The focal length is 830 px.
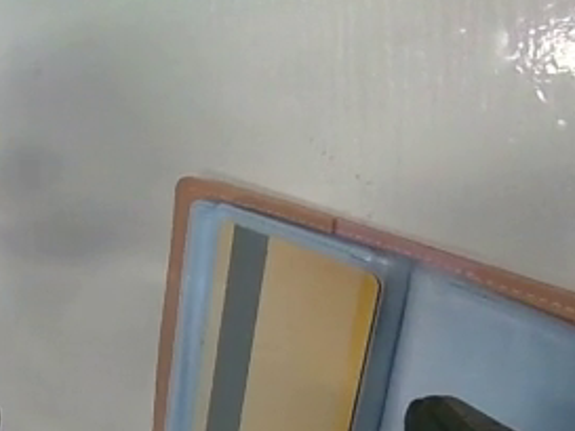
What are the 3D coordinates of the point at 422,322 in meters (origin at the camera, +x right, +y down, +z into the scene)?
(0.032, 0.025, 0.194)

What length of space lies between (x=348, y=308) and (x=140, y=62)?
0.111 meters

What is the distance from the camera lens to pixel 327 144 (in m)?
0.214

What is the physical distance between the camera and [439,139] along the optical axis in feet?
0.633

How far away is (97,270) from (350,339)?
11.5cm

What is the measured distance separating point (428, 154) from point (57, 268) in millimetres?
163

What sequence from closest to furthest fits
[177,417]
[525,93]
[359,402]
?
[525,93] → [359,402] → [177,417]

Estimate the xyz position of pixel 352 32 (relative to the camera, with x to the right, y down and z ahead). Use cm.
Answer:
(1.6, -4.4, 20.8)

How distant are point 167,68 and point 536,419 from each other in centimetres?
14.9

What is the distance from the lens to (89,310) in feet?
0.952

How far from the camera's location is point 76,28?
287 millimetres

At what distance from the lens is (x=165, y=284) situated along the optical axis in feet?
0.852

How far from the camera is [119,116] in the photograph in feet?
0.892

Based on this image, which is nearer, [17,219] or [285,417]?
[285,417]

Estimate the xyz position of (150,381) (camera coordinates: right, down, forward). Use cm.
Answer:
(-4.5, 5.6, 26.9)

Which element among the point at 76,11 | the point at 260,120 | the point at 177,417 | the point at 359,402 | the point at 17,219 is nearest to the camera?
the point at 359,402

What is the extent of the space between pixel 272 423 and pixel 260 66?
0.098 metres

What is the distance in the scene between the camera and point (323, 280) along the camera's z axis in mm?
209

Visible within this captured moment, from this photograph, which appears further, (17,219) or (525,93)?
(17,219)

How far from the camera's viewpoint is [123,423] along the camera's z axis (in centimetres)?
28.1

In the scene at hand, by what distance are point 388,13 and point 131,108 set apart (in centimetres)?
10.0

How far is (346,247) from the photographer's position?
8.11 inches

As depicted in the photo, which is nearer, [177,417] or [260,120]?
[260,120]
